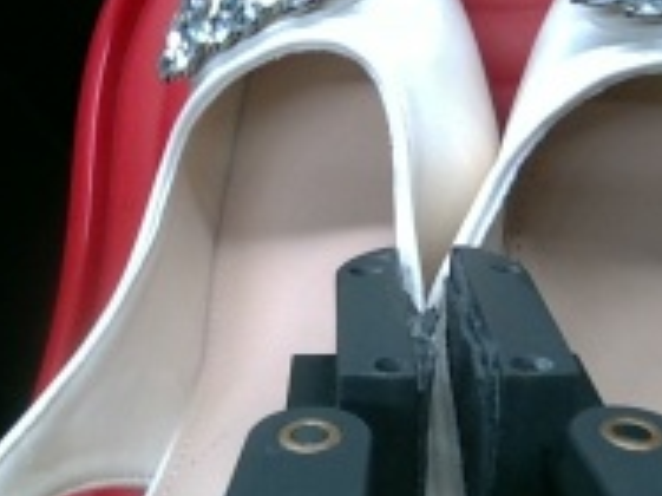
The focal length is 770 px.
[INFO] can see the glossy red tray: Yes
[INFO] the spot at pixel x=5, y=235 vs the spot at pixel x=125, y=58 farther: spot at pixel x=5, y=235
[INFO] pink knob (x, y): Not in frame
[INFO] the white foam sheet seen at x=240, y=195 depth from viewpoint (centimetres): Not in frame
